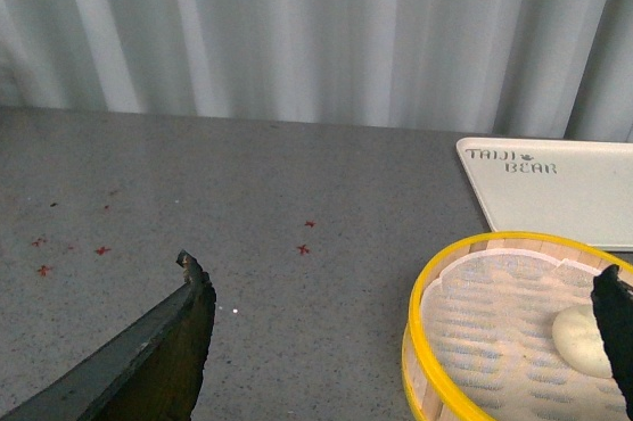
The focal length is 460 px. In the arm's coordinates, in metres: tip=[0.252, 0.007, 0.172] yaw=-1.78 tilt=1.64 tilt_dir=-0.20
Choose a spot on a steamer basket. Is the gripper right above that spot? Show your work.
Steamer basket: pixel (451, 398)
Spot straight below the gripper: below the picture
Error right in the picture ≈ 0.052 m
Error up in the picture ≈ 0.111 m
Picture right, in the arm's axes = (cos(yaw), sin(yaw)) = (cos(-1.78), sin(-1.78)) = (-0.208, -0.978)
Picture up, in the arm's axes = (-sin(yaw), cos(yaw)) = (0.978, -0.208)
Move = error right * picture right + error up * picture up = 0.052 * (-0.208, -0.978) + 0.111 * (0.978, -0.208) = (0.098, -0.074) m
New position = tip + move = (0.252, 0.007) + (0.098, -0.074) = (0.350, -0.067) m
Distance to move = sqrt(0.098^2 + (-0.074)^2) = 0.123 m
Lined up (within 0.02 m)? 0.123 >= 0.02, so no
